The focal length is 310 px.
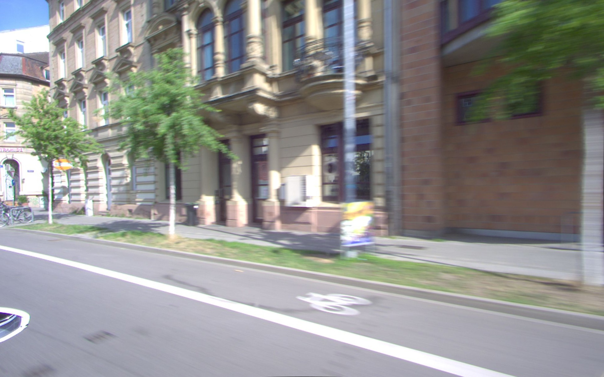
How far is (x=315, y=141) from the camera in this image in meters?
10.4

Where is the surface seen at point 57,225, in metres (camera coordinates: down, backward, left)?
(1.43, -14.75, 11.72)

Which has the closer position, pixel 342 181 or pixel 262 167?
pixel 342 181

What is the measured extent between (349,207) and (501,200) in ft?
16.2

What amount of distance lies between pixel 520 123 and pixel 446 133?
179 cm

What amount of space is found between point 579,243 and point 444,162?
365cm

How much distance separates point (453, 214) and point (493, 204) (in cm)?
104

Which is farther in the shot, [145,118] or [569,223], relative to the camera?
[145,118]

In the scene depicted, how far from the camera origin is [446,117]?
361 inches

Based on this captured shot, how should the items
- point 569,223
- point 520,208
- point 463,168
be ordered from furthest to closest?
point 463,168
point 520,208
point 569,223

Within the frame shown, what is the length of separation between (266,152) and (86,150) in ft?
36.5

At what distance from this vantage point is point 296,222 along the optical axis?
35.0ft

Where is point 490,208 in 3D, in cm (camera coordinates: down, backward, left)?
(38, -860, -524)

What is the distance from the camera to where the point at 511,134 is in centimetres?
830

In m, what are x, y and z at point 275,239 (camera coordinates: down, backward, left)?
(1.29, -9.15, 0.80)

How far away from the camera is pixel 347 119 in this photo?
663 centimetres

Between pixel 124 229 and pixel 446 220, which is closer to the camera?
pixel 446 220

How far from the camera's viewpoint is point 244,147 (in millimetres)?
12315

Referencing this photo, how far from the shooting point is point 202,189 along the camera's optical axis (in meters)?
13.3

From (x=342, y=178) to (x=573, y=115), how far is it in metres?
6.06

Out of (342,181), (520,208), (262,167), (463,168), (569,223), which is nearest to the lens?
(569,223)

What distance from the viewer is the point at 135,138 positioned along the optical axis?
959cm

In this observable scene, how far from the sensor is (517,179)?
825 cm
